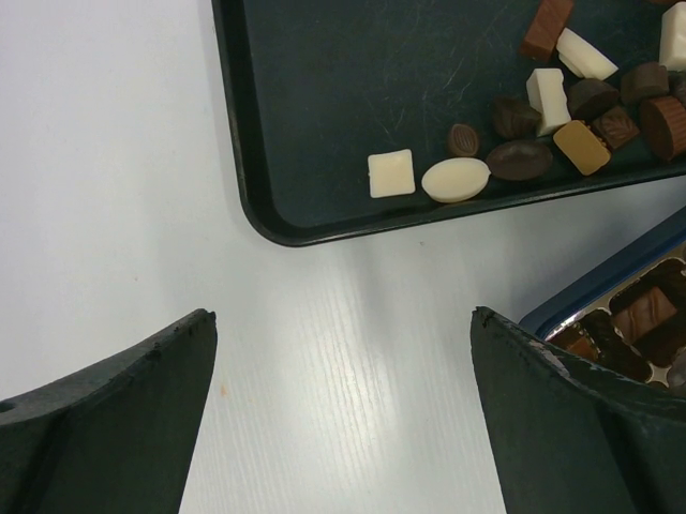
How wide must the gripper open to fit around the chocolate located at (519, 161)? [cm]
2.3 cm
